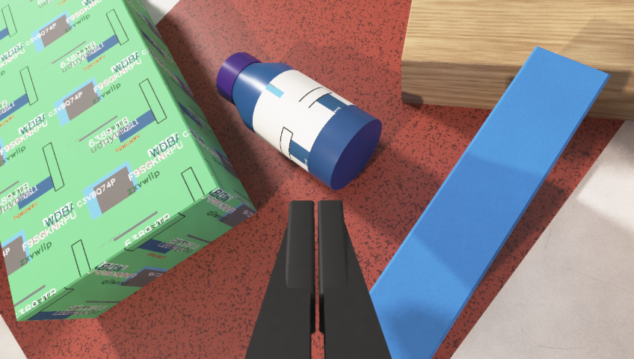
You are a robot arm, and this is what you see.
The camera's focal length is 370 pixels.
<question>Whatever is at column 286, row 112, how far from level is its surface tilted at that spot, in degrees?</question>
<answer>18</answer>
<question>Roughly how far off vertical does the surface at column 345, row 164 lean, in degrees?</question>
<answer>0</answer>
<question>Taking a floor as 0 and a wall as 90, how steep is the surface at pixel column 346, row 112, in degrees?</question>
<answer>30</answer>
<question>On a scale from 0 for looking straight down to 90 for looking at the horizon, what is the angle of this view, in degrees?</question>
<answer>23</answer>
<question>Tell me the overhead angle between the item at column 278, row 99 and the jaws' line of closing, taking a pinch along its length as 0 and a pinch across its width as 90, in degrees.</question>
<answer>40</answer>
